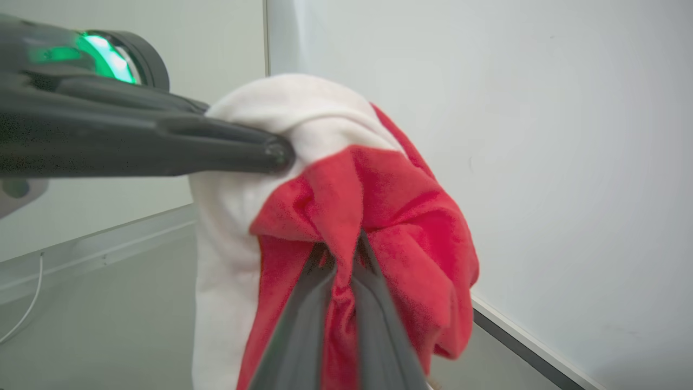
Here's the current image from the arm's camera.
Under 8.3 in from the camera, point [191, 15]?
Nope

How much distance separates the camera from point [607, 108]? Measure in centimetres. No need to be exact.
About 36 cm

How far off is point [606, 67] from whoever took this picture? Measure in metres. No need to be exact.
About 0.35 m

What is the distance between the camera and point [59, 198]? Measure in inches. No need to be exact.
About 20 in

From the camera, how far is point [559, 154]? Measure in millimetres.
About 432 mm

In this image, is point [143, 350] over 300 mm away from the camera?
Yep

